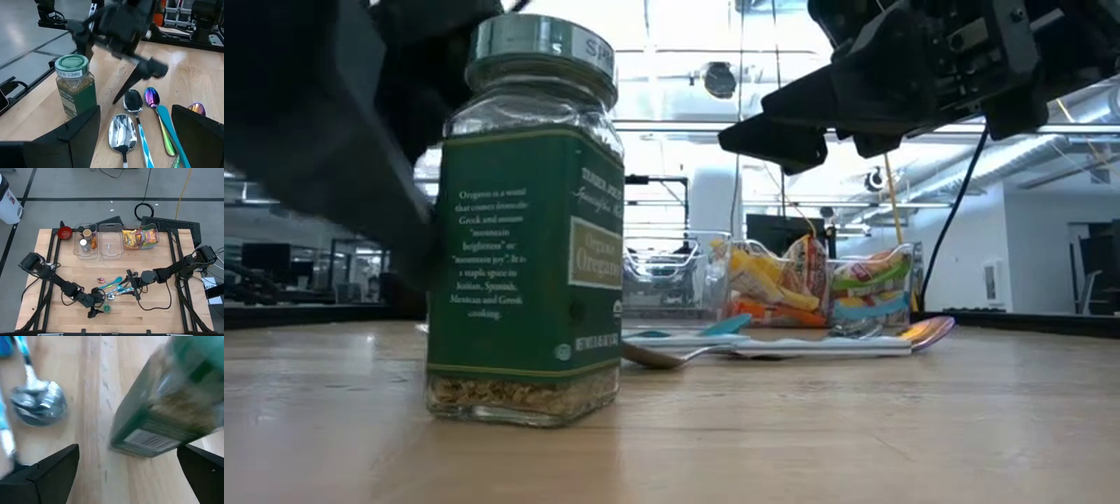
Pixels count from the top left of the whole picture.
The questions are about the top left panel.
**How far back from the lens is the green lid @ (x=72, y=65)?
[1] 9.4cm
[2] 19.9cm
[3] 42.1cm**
[2]

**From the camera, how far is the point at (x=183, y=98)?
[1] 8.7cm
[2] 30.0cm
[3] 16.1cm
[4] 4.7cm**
[2]

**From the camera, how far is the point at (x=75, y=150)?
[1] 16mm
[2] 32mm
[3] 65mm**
[3]

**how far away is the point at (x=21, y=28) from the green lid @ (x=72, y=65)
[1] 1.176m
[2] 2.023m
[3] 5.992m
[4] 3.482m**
[4]

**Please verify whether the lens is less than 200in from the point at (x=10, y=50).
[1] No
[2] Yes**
[2]

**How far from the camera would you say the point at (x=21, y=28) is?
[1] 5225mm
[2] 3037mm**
[2]

